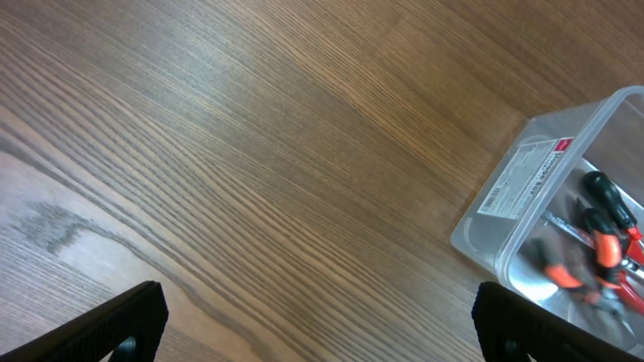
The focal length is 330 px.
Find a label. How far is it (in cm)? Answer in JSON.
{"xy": [530, 165], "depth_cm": 27.3}
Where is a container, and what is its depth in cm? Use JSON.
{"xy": [578, 140], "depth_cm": 23.4}
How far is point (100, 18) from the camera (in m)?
0.28
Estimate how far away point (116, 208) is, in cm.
29.5
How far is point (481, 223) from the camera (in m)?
0.29
